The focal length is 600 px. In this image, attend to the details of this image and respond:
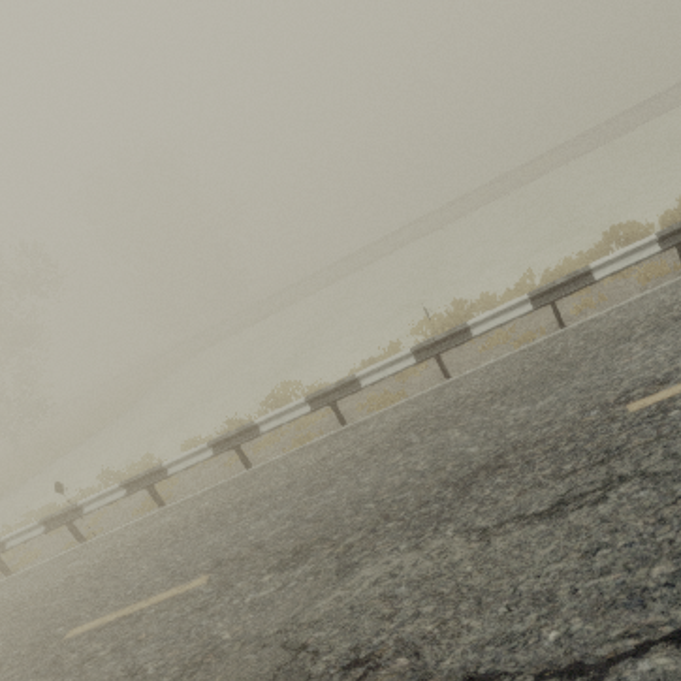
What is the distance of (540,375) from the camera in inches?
309

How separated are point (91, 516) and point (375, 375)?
8.49 meters

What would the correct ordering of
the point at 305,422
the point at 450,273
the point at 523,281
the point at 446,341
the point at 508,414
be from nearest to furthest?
1. the point at 508,414
2. the point at 446,341
3. the point at 305,422
4. the point at 523,281
5. the point at 450,273

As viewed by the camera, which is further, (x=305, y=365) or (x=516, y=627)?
(x=305, y=365)

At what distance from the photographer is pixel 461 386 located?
29.8 feet

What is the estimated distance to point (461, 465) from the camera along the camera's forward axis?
652 centimetres

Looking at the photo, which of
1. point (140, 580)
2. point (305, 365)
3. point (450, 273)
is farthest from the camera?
point (450, 273)

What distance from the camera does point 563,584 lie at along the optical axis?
13.5 ft

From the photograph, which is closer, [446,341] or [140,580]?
[140,580]

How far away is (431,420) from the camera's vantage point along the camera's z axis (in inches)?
327

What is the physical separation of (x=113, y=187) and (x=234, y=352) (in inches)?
1092

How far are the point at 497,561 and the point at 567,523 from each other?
65 cm

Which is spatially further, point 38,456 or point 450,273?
point 38,456

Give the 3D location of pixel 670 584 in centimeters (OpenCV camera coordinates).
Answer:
(216, 159, 366)

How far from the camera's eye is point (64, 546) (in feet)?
40.4

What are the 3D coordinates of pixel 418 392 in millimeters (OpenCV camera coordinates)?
(1400, 949, 10501)

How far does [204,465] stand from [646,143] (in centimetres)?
2909

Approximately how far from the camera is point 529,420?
6720mm

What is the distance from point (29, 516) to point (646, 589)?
17111mm

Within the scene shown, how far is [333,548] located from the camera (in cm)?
625

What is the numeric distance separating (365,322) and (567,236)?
25.8 feet
